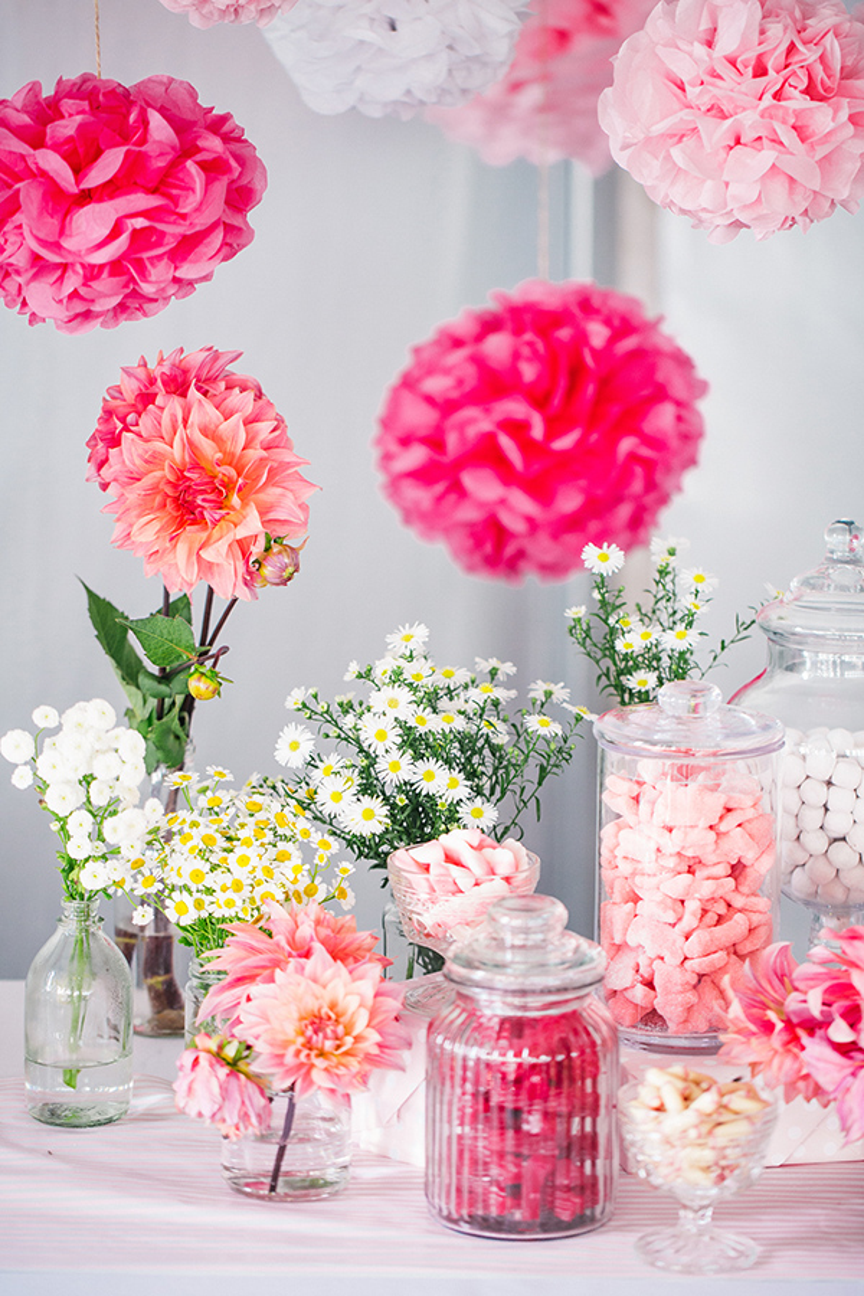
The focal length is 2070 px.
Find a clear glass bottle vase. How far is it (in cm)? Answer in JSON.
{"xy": [79, 1024], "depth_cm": 129.2}
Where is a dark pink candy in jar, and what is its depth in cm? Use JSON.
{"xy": [522, 1080], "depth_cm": 112.6}
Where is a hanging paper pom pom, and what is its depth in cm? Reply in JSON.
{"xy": [539, 429], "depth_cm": 130.7}
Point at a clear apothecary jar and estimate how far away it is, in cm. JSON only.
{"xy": [684, 858], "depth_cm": 124.9}
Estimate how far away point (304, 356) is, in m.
1.76
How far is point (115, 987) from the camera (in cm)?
129.9
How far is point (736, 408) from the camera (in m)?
1.65
